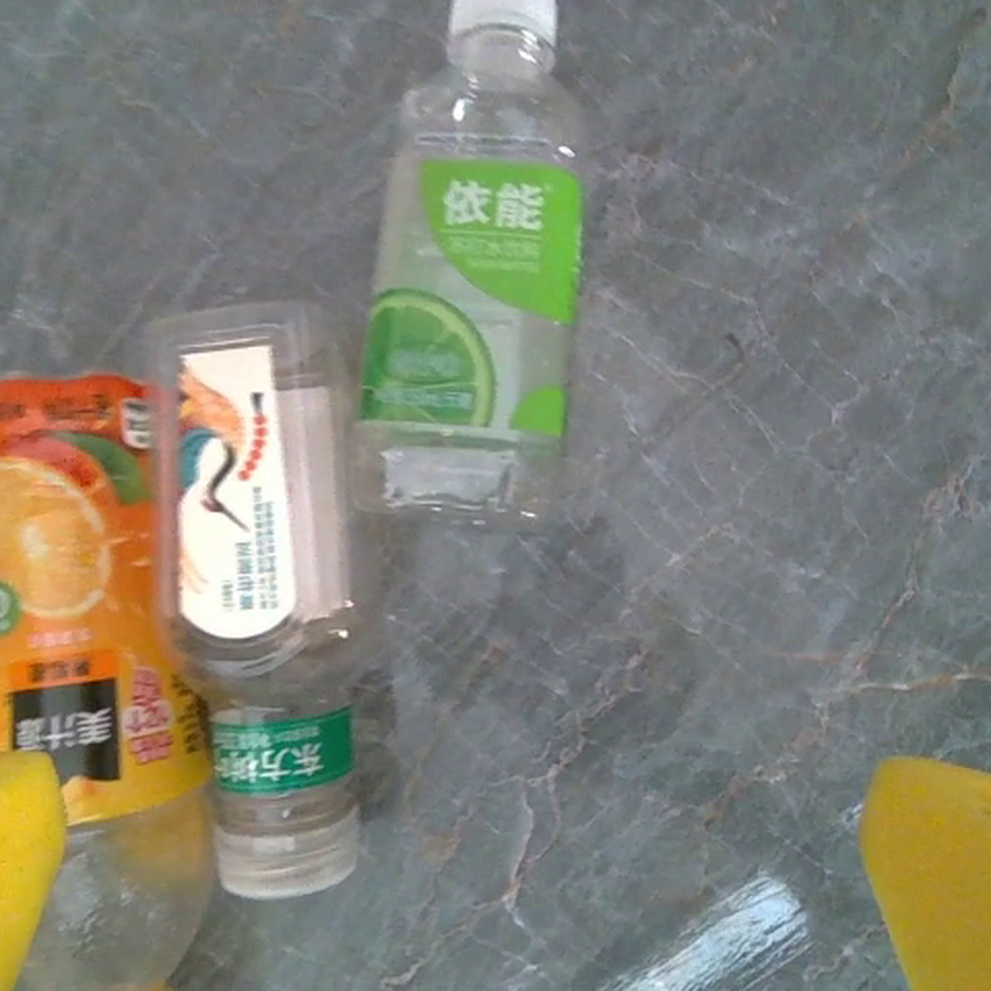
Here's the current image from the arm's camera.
<question>Poking the orange juice bottle seen at 60,620 so it moves away from the image's vertical centre line: left or right side?</question>
<answer>Right.</answer>
<question>If this photo were rotated 180 degrees, would the orange juice bottle seen at 60,620 end up right of centre?</question>
<answer>Yes.</answer>
